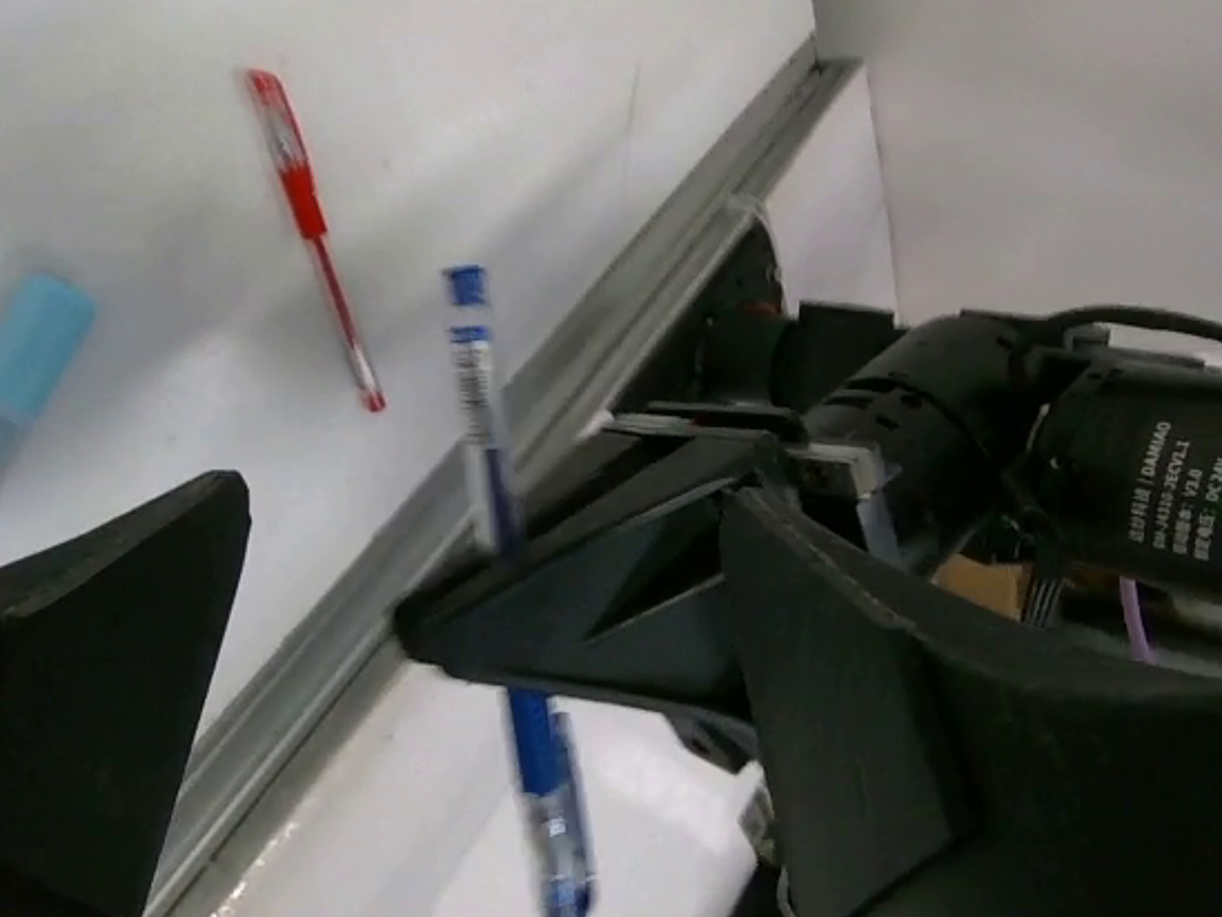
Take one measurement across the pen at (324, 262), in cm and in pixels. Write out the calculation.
Real size ≈ 14.9 cm
Edge pixels: (260, 69), (374, 411)
Apparent size = √((374 - 260)² + (411 - 69)²) = 360 px
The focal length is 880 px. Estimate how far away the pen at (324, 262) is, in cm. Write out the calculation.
Depth = focal length · real size / apparent size = 880 · 14.9 / 360 = 36.4 cm
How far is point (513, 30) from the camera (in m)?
0.418
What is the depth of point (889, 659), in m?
0.082
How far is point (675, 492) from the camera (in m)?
0.183
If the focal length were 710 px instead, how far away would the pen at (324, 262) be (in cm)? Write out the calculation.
Depth = focal length · real size / apparent size = 710 · 14.9 / 360 = 29.4 cm
